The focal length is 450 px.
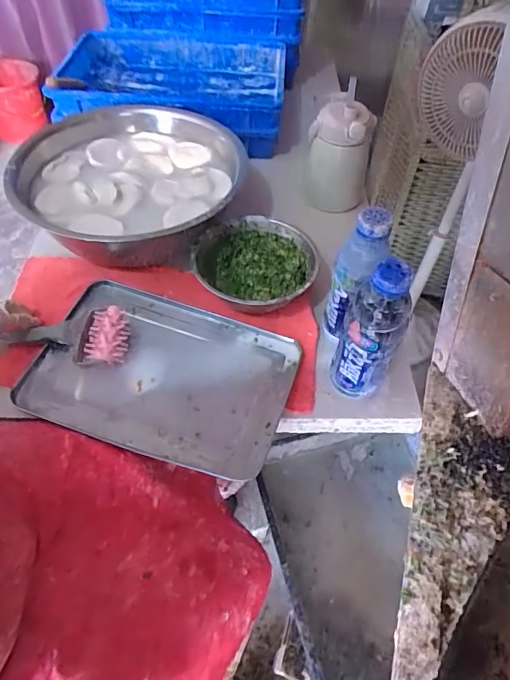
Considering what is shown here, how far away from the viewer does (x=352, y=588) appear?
2.407 feet

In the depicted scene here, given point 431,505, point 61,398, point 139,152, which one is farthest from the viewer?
point 139,152

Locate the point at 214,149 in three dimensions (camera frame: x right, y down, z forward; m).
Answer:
(-0.077, -0.359, 0.849)

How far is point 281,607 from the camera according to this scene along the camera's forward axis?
1168 mm

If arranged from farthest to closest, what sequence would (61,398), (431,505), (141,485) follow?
(61,398), (141,485), (431,505)

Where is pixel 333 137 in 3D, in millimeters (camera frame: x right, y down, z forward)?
(135, -348, 771)

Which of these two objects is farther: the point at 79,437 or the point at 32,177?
the point at 32,177

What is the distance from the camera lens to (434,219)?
1.412m

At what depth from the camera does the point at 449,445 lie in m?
0.478

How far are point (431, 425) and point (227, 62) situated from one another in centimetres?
99.6

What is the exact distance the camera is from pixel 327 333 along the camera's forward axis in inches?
26.13

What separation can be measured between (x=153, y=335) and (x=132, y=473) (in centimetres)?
20.9

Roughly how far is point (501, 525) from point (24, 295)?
0.711 meters

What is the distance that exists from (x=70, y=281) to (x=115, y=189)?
171 mm

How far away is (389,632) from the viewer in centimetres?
68.8

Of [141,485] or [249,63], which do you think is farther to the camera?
[249,63]

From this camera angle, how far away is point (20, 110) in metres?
2.287

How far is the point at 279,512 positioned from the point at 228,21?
108.7cm

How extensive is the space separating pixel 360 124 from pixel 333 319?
0.348 m

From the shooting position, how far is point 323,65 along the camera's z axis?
1203 millimetres

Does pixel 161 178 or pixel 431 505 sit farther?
pixel 161 178

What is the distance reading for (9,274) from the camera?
187.4 centimetres

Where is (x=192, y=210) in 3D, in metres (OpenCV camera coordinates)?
(-0.103, -0.212, 0.741)
